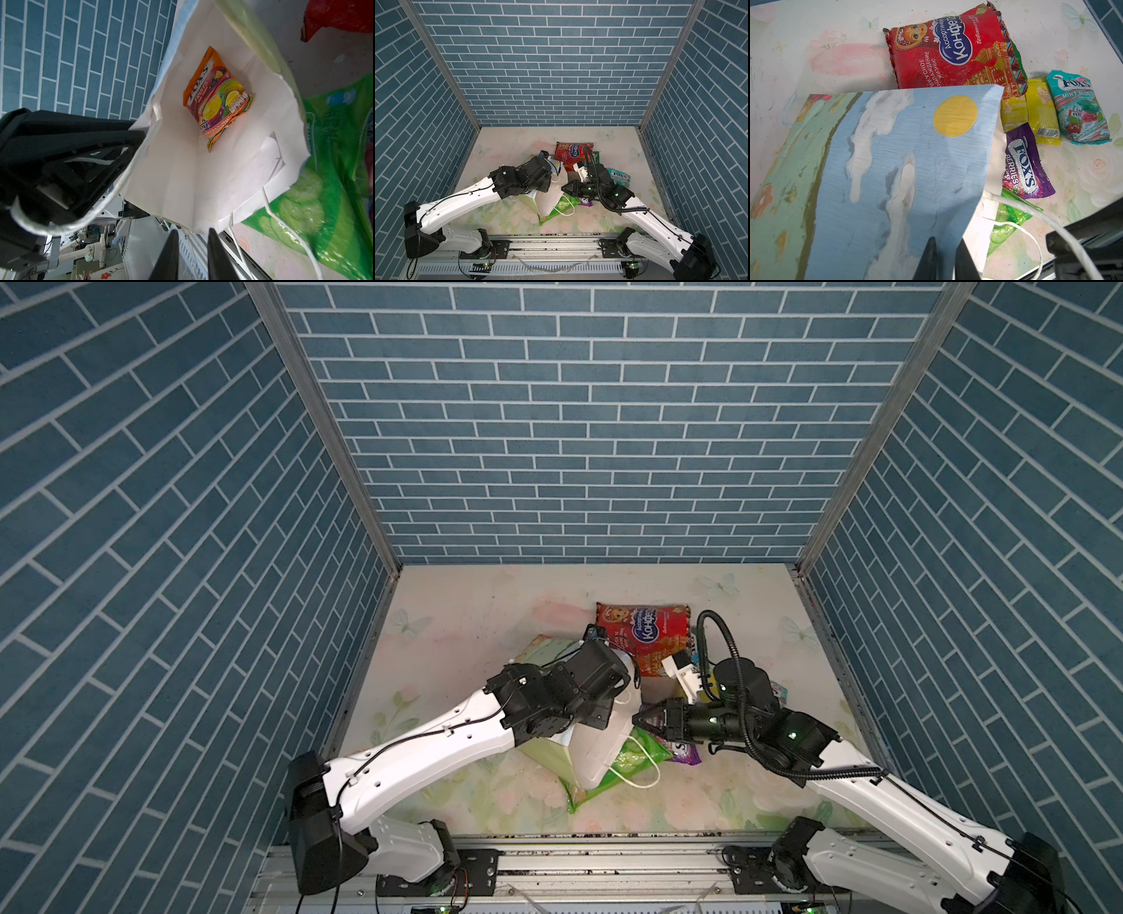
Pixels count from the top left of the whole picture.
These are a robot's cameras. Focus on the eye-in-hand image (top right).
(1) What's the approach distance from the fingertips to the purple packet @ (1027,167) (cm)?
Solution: Still 16.5 centimeters.
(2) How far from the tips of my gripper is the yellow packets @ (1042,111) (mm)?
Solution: It measures 330 millimeters.
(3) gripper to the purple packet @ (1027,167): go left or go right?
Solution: Right, I think.
